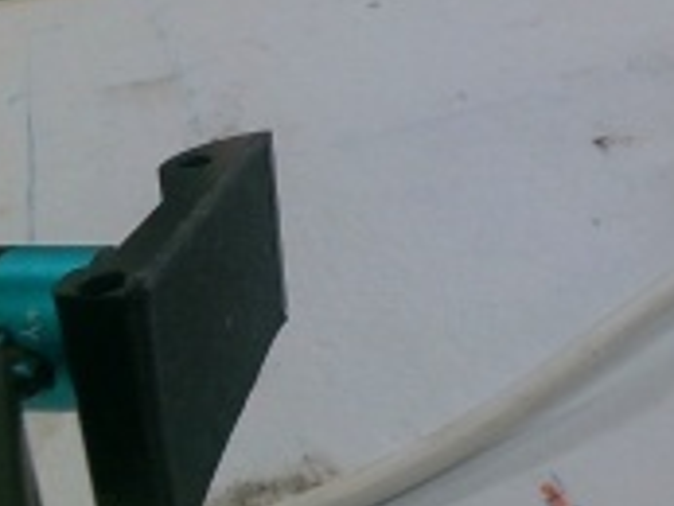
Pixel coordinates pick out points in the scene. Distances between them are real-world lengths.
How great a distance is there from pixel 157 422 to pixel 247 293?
25 mm

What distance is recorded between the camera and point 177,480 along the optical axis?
83 mm

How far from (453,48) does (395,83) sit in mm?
35

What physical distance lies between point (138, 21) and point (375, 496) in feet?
0.94

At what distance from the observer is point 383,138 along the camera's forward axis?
0.920 ft

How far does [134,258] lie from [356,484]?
100 millimetres

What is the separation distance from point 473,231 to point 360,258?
3.2cm

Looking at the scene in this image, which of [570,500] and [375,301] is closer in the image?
[570,500]

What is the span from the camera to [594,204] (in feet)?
0.77

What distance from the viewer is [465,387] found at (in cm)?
18.9

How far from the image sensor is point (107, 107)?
0.33 meters

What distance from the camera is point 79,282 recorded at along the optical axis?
0.08 m

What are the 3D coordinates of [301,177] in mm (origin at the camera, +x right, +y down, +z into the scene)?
(-10, -24, 268)

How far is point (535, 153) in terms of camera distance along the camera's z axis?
26.1cm

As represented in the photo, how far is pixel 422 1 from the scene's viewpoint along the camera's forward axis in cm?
37.3

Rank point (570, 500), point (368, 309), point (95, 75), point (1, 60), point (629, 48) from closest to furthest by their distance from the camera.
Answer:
point (570, 500)
point (368, 309)
point (629, 48)
point (95, 75)
point (1, 60)

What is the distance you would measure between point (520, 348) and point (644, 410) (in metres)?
0.03

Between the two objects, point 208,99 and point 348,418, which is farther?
point 208,99

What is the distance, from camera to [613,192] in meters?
0.24

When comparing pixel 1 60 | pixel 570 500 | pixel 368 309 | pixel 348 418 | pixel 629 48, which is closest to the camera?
pixel 570 500

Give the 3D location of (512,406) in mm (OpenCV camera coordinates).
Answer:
(36, 32, 174)

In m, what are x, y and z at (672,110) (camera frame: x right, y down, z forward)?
(0.113, -0.048, 0.270)
